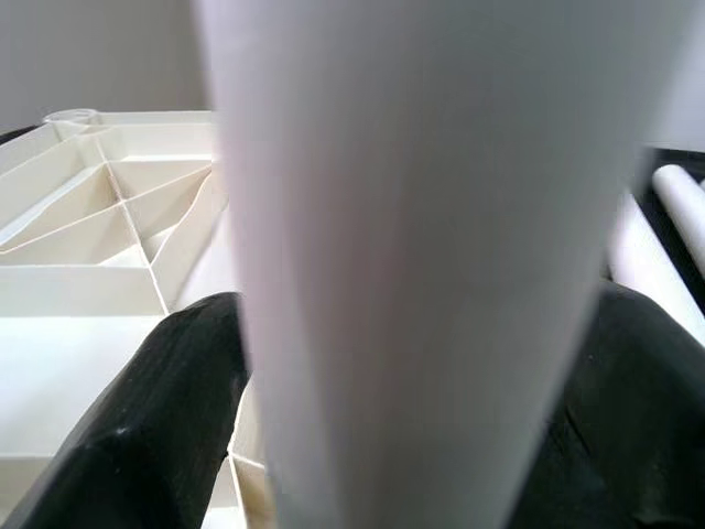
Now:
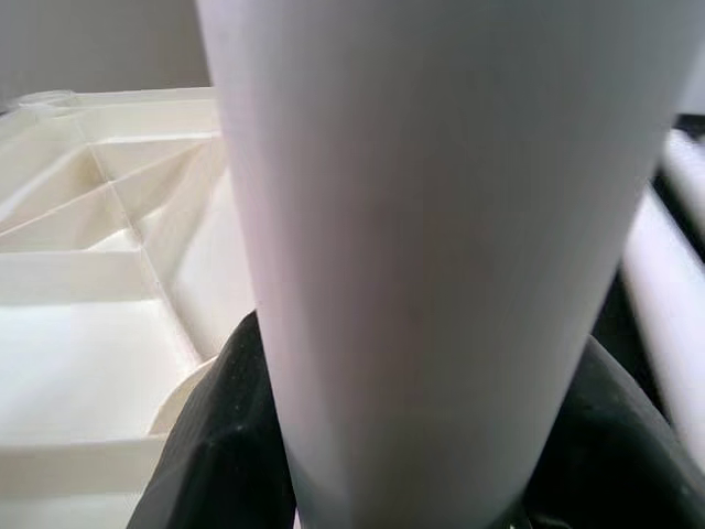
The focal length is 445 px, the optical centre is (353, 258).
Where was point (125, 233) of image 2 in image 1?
[135, 250]
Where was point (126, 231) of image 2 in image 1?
[136, 249]
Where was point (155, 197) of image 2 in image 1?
[167, 217]
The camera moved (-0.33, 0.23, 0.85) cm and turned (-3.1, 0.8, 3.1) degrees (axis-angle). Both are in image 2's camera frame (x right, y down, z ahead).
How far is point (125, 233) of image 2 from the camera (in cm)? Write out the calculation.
Same point in image 1: (135, 250)
Lens distortion: small
With the camera's turn undone = (135, 250) rotated by (3.1, -0.8, -3.1) degrees = (126, 238)
Disparity in y = 238 - 233 = 5 px, too small to triangulate
Depth by eye ≈ 23.5 cm
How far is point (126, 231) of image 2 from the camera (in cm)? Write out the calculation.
Same point in image 1: (136, 249)
Lens distortion: small
With the camera's turn undone = (136, 249) rotated by (3.1, -0.8, -3.1) degrees = (127, 237)
Disparity in y = 237 - 231 = 6 px, too small to triangulate
Depth by eye ≈ 23.6 cm
